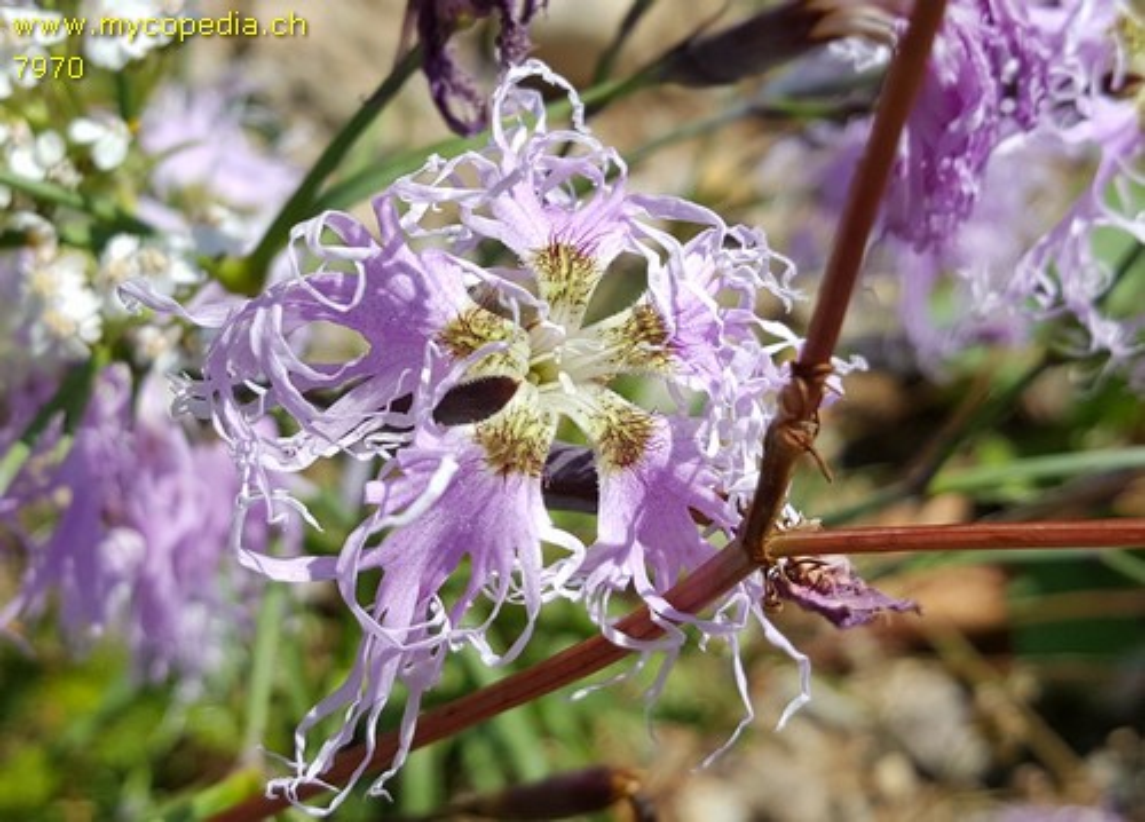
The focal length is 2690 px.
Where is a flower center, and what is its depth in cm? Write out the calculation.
Position in the image: (564, 367)
Endpoints: (539, 475), (575, 248)
Apparent size = √((575 - 539)² + (475 - 248)²) = 230 px
Physical size ≈ 1.5 cm
Distance = focal length · physical size / apparent size = 2690 · 1.5 / 230 = 17.5 cm
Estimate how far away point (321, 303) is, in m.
0.168
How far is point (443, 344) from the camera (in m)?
0.169
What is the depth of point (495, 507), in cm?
17.0
